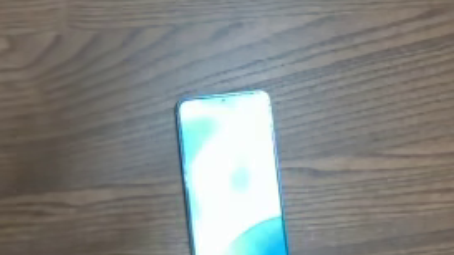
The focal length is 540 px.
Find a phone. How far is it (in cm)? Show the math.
Position in the image: (237, 232)
Endpoints: (187, 201), (280, 190)
Span in the image = √((280 − 187)² + (201 − 190)²) = 94 px
Real span ≈ 7.5 cm
Depth = focal length × real span ÷ span in the image = 540 × 7.5 ÷ 94 = 43.1 cm
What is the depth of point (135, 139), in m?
0.43
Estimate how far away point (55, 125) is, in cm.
41.8
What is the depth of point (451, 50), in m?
0.48
